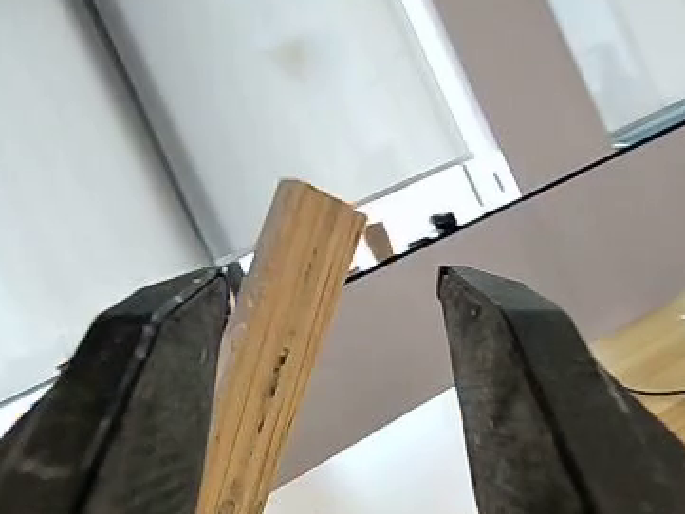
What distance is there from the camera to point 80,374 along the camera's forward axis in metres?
0.064

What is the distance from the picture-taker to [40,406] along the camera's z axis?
0.061 metres

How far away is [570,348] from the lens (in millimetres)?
68

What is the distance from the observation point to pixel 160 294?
0.262ft

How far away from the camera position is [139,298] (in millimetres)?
78

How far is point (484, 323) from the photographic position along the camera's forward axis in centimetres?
7.8

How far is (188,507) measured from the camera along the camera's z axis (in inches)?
3.14

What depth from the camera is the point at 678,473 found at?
0.190 ft
